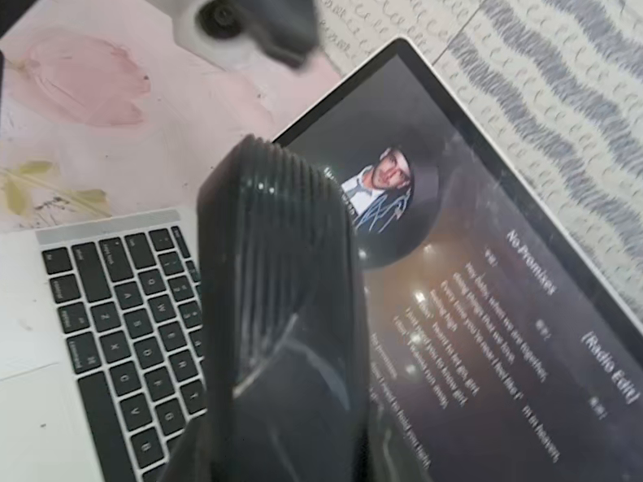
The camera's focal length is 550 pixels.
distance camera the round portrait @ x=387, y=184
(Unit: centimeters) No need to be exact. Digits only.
38
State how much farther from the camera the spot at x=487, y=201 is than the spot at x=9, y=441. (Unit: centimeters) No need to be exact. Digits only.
6
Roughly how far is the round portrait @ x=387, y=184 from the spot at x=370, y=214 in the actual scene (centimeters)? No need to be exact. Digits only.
2
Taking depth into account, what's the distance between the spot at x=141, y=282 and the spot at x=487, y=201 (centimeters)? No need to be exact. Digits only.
23
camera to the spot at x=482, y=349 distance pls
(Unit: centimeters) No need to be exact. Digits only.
34
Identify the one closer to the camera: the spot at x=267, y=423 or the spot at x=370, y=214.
spot at x=267, y=423
